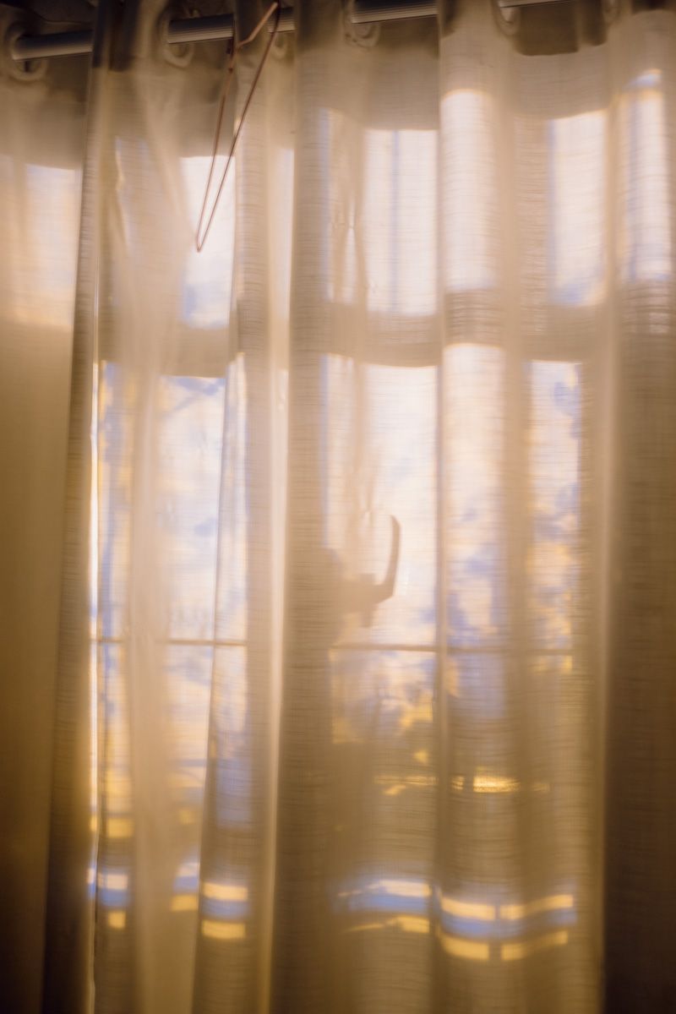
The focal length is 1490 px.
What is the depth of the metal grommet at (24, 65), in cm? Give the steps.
Endpoints: (7, 29), (41, 81)
Physical size: about 6.9 cm
Size in pixels = sqrt((41 - 7)^2 + (81 - 29)^2) = 62 px
Depth = focal length * physical size / size in pixels = 1490 * 6.9 / 62 = 165.8 cm
